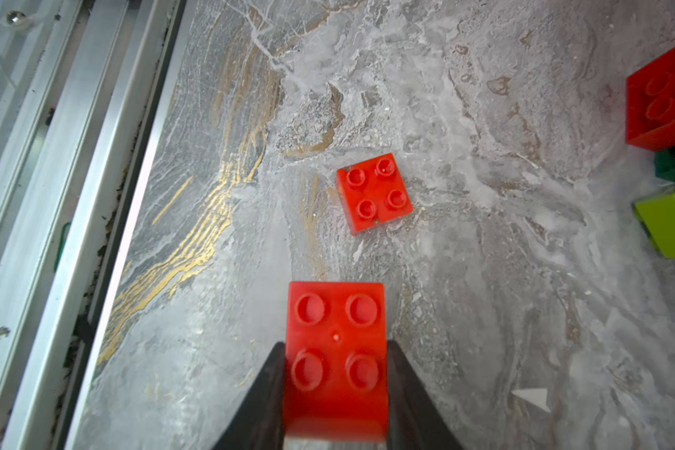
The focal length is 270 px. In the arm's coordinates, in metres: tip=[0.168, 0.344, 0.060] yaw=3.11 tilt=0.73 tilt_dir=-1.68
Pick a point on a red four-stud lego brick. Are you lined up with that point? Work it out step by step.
Red four-stud lego brick: at (335, 342)
Going straight down, the gripper lands at: (340, 358)
Error right in the picture ≈ -0.003 m
Error up in the picture ≈ 0.008 m
Picture right, in the arm's axes = (cos(yaw), sin(yaw)) = (cos(3.11), sin(3.11)) = (-1.000, 0.032)
Picture up, in the arm's axes = (-sin(yaw), cos(yaw)) = (-0.032, -1.000)
Move = error right × picture right + error up × picture up = -0.003 × (-1.000, 0.032) + 0.008 × (-0.032, -1.000) = (0.003, -0.008) m
Goal = tip + move = (0.168, 0.344) + (0.003, -0.008) = (0.171, 0.336) m
Distance to move = √(0.003² + (-0.008)²) = 0.009 m
Lined up (within 0.02 m)? 0.009 < 0.02, so yes
